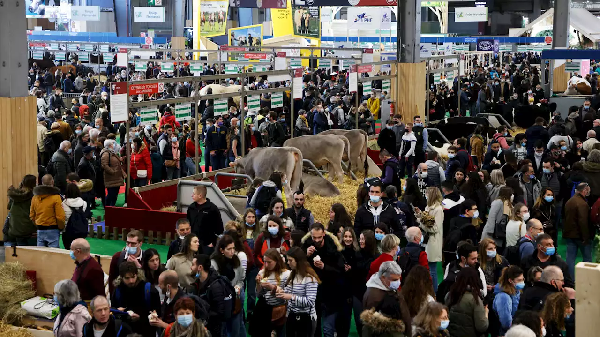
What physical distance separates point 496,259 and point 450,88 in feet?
77.8

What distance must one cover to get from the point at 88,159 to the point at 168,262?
7227 mm

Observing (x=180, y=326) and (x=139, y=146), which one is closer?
(x=180, y=326)

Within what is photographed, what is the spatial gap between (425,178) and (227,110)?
535 centimetres

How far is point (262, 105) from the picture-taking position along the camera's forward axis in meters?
22.6

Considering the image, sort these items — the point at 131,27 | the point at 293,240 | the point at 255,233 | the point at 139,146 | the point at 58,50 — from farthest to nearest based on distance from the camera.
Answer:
the point at 131,27 > the point at 58,50 > the point at 139,146 > the point at 255,233 > the point at 293,240

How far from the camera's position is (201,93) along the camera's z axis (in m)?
27.5

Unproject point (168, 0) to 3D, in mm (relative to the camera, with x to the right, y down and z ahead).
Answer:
(-10675, -13711, 65250)

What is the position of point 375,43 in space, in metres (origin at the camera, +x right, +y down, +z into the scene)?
(5.46, -9.09, 58.16)

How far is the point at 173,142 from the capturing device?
52.5ft

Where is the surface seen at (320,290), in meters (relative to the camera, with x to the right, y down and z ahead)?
(0.20, 1.19, 7.80)

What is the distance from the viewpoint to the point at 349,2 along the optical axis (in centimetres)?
2177

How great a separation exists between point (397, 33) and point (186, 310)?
54.9 feet

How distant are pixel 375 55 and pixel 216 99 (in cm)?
2370

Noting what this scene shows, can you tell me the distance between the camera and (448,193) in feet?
33.9

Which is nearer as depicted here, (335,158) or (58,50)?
(335,158)

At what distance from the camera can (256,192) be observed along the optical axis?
11.1m

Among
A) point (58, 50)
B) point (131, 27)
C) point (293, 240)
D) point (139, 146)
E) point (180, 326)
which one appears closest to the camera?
point (180, 326)

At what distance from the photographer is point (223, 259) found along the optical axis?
762cm

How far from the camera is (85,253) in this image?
25.4ft

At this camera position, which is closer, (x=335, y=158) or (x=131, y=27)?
(x=335, y=158)

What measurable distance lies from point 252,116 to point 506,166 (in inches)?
310

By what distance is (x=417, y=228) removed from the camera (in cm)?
809
